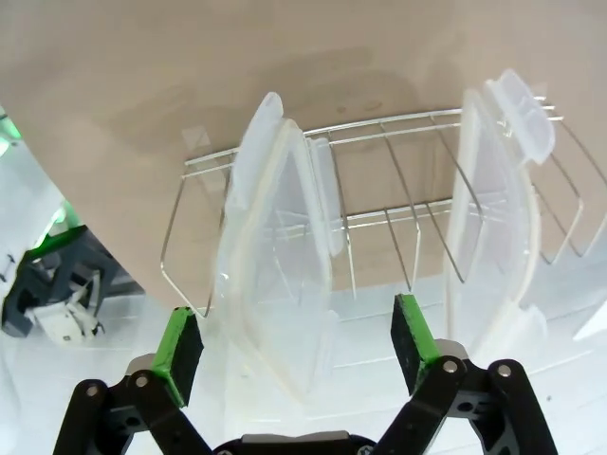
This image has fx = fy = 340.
Measured in 3D, the distance from the spot at (211, 417) to the spot at (339, 372) is 22.3 inches.
The straight-line distance between the spot at (365, 171) and the spot at (384, 310) is 50.2 inches.
The estimated depth of the spot at (294, 23) from the camera is 7.2 inches.
The spot at (540, 385) appears at a camera distance of 40.6 inches.
Of the spot at (339, 372) and the spot at (452, 37), the one sitting further away is the spot at (339, 372).
From the lens, the spot at (365, 171) is about 10.5 inches away.
Checking the spot at (211, 417) against the spot at (384, 310), the one with less depth is the spot at (211, 417).
